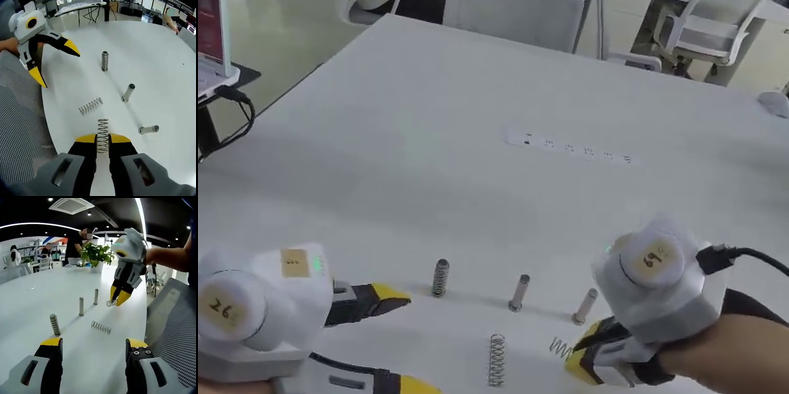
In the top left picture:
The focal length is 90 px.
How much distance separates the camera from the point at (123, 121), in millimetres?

171 millimetres

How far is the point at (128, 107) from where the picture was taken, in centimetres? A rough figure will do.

18 centimetres

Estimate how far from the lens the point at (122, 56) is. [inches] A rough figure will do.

10 inches

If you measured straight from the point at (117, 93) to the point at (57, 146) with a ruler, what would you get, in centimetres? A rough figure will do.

19 centimetres

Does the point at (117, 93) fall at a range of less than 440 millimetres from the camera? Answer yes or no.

Yes

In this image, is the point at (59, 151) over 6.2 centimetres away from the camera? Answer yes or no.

Yes

